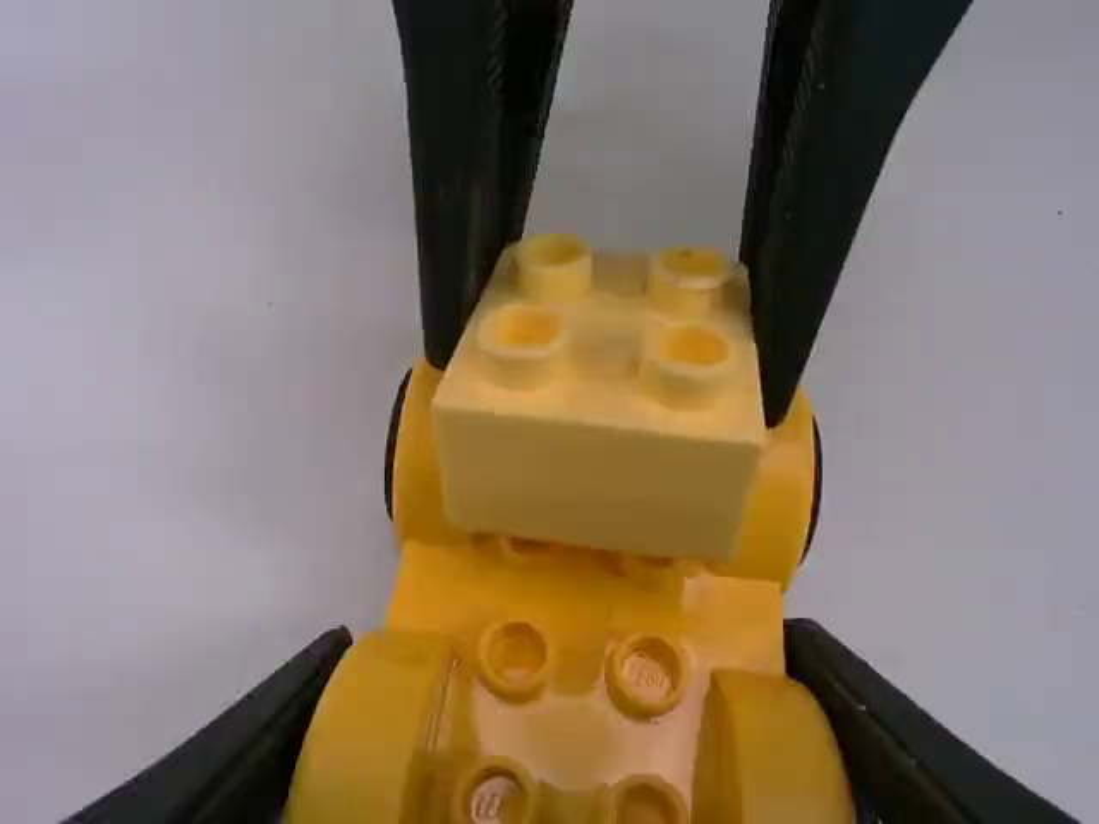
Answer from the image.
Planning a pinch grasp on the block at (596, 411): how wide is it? 32 mm.
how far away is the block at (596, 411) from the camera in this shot 67 mm.
